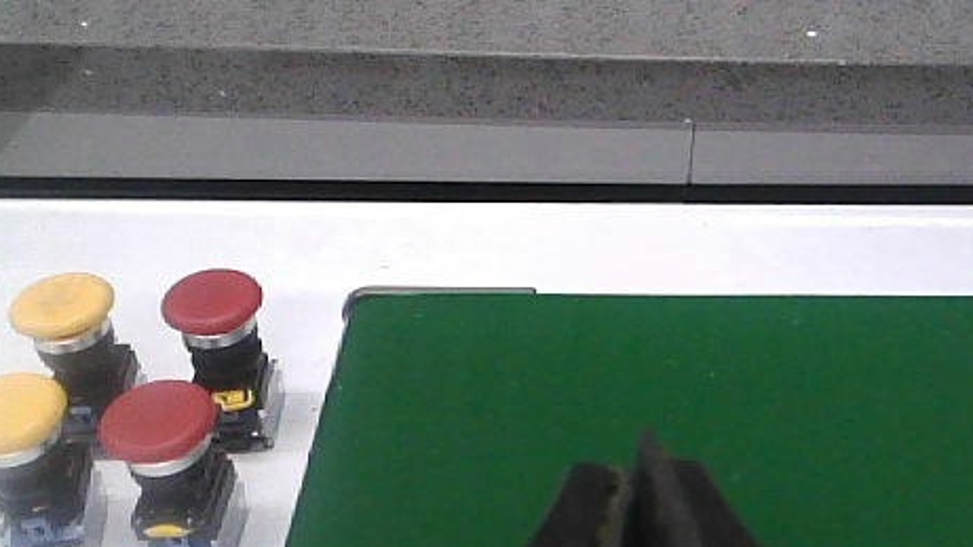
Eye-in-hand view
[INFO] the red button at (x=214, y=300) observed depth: 42 cm
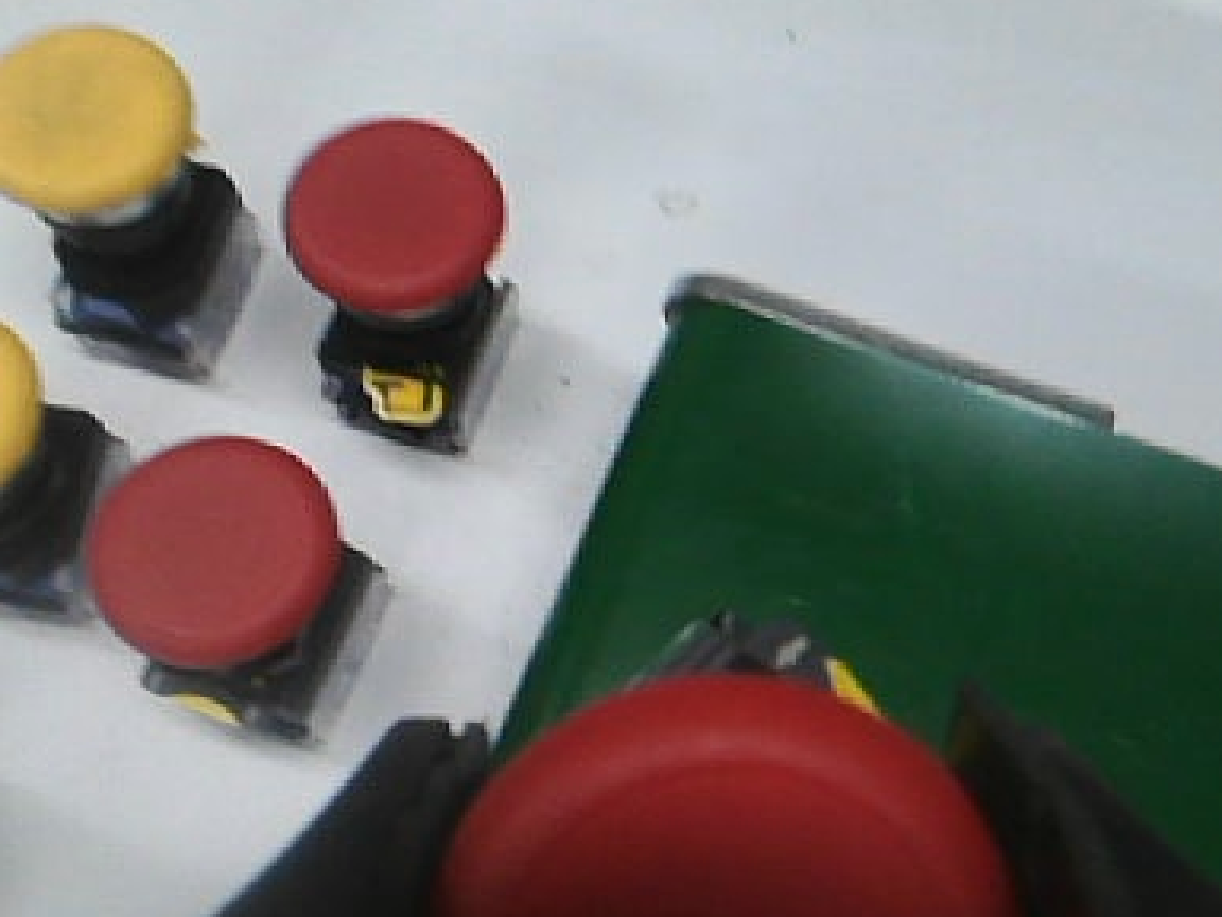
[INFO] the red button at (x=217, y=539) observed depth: 25 cm
